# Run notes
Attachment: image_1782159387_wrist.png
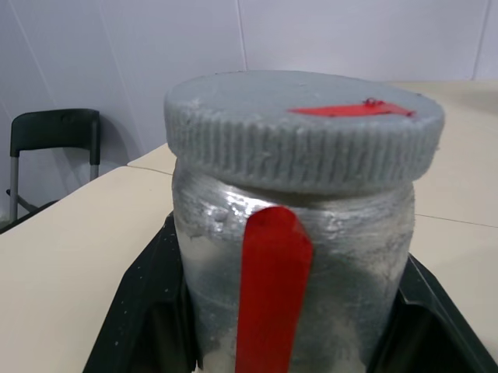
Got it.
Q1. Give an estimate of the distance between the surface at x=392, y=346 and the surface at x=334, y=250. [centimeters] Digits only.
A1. 3

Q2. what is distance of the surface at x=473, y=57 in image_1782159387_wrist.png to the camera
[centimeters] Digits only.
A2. 47

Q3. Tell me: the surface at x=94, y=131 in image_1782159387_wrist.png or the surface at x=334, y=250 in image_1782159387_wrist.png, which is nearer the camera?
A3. surface at x=334, y=250 in image_1782159387_wrist.png

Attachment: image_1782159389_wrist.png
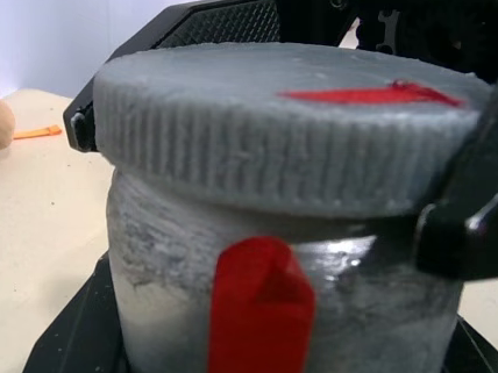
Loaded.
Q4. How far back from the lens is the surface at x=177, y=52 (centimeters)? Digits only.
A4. 7

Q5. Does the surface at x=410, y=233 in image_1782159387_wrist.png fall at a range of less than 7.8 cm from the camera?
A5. Yep.

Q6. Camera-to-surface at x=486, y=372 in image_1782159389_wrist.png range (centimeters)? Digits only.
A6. 6

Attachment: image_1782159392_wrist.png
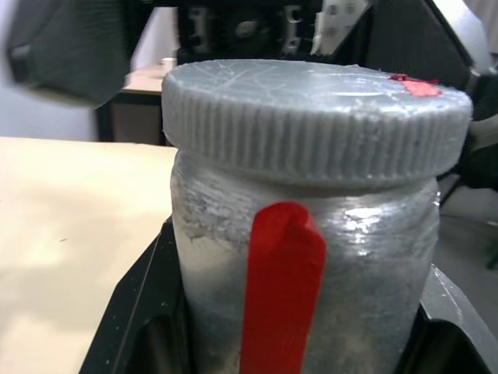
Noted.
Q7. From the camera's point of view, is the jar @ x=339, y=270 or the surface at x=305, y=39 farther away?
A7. surface at x=305, y=39

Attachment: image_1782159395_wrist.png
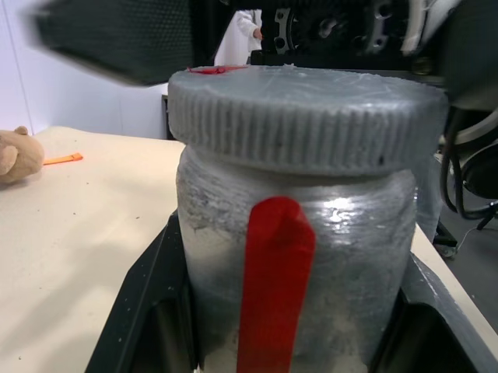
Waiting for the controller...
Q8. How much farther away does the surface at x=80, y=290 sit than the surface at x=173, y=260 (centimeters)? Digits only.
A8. 22

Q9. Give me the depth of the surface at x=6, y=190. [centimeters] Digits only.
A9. 44

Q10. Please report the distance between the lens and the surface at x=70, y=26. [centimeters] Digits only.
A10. 7

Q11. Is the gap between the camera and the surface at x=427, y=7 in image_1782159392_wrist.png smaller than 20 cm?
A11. Yep.

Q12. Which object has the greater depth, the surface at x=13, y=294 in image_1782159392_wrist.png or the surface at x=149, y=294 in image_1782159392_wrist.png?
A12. surface at x=13, y=294 in image_1782159392_wrist.png

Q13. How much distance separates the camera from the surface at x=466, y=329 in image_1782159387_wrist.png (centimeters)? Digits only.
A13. 6

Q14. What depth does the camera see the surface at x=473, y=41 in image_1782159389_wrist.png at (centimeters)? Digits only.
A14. 10

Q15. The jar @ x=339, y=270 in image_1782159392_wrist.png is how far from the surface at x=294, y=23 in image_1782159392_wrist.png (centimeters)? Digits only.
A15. 9

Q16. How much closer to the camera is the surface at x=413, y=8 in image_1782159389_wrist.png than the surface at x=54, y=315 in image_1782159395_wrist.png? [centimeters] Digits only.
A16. 15

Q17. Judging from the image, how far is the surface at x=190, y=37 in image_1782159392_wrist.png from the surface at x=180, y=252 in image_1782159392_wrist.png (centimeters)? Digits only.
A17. 9

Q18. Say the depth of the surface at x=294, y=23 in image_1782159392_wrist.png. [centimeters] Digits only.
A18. 12

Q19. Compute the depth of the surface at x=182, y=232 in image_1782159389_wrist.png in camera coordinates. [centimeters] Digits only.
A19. 5

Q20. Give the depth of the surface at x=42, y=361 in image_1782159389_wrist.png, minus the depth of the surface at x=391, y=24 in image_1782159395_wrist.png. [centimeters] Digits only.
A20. -5

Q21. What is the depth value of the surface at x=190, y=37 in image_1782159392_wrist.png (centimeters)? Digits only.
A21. 12

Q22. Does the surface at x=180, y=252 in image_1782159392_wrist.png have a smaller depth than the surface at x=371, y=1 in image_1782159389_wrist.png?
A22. Yep.

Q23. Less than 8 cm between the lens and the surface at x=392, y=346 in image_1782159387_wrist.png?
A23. Yep.

